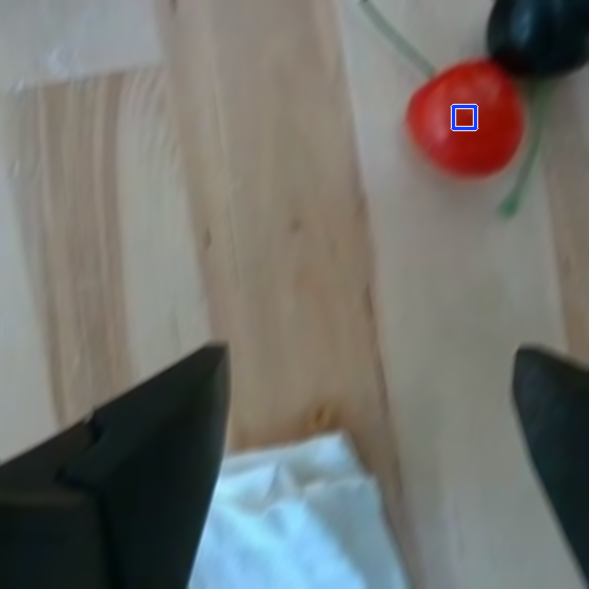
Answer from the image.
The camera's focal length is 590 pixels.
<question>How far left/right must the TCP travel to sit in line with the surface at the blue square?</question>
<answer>right: 2.1 centimetres</answer>
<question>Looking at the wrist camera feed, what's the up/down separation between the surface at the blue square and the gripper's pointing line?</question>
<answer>up: 4.3 centimetres</answer>
